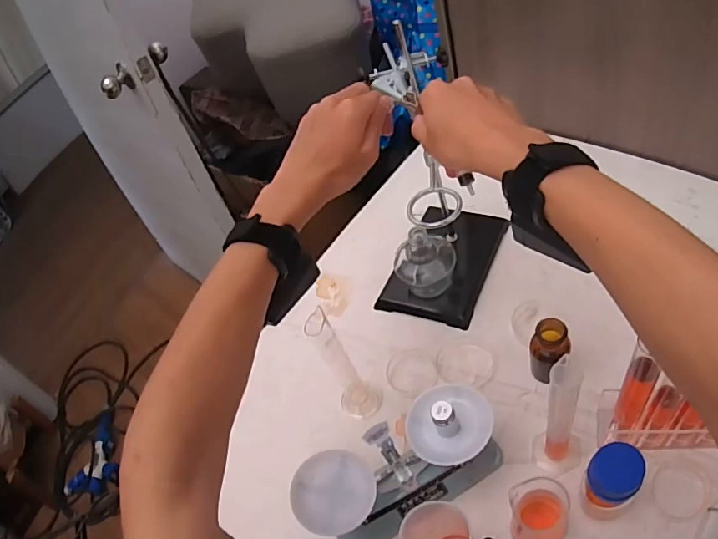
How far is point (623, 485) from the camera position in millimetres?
358

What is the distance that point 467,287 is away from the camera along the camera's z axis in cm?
64.8

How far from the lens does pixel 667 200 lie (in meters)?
0.687

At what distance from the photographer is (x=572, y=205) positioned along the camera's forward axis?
25.8 centimetres

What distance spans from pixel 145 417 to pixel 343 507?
0.686 ft

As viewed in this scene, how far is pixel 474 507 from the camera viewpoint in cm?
46.9

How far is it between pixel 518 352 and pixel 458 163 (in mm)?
306

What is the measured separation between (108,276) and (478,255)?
1.859 meters

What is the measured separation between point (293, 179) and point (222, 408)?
0.191m

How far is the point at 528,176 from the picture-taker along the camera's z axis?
28.3 cm

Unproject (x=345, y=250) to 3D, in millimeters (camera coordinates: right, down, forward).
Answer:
(-21, -28, 774)

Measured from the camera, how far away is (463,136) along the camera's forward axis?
1.103 ft

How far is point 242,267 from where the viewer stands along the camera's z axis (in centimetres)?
36.4

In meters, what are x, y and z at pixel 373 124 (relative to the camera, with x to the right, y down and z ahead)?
(0.010, -0.128, 0.443)

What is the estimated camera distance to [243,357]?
1.166 feet

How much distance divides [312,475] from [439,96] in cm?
34.1

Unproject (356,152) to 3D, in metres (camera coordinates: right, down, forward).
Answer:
(-0.004, -0.101, 0.435)
